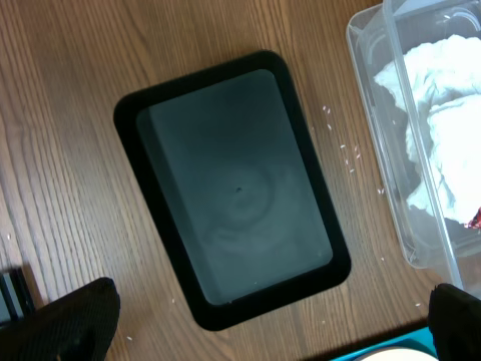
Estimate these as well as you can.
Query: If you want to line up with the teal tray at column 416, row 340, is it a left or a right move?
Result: Right.
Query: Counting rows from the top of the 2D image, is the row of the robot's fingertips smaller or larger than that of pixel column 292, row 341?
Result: Smaller.
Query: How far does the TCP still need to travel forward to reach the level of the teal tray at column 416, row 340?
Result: 22.2 cm.
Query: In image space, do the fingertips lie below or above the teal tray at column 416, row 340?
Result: Above.
